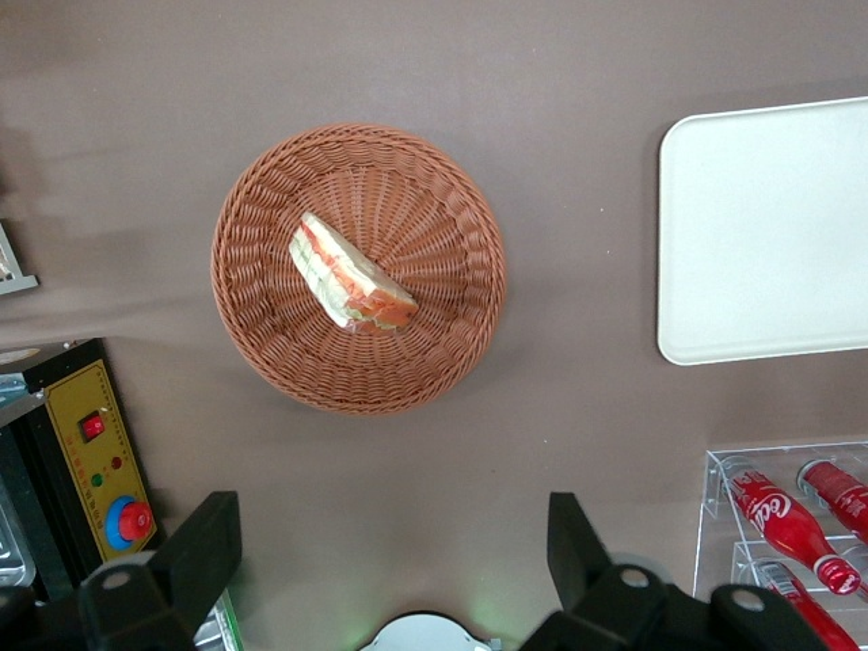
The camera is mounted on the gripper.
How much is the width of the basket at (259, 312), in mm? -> 291 millimetres
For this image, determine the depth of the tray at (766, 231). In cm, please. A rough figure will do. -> Estimated at 56 centimetres.
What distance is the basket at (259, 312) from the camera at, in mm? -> 563 millimetres, roughly.
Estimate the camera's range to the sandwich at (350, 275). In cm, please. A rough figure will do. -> Approximately 47 centimetres.
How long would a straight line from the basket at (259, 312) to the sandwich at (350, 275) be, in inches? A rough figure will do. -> ~6 inches
